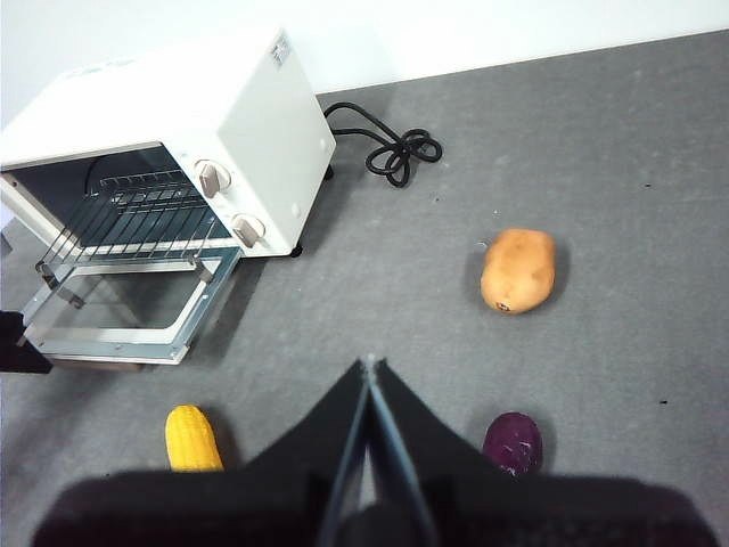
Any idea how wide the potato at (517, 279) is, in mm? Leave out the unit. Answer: 61
